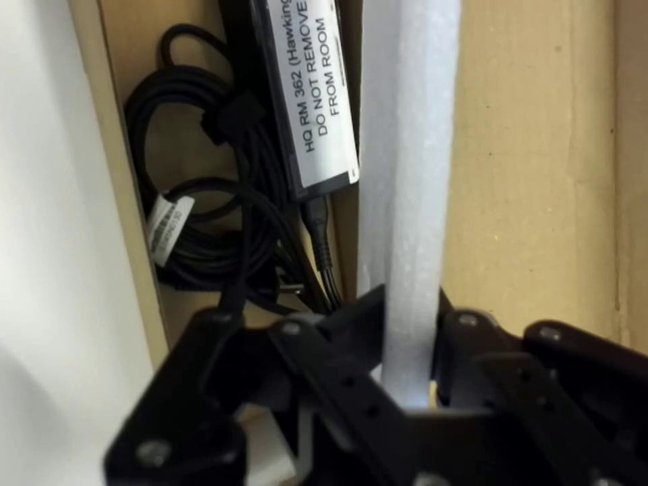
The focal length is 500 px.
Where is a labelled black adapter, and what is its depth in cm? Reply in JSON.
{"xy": [308, 101], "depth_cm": 21.4}
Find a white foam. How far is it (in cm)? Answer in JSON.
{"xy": [426, 155], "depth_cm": 11.3}
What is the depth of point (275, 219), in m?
0.228
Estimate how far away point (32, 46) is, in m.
0.193
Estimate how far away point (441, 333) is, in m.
0.131
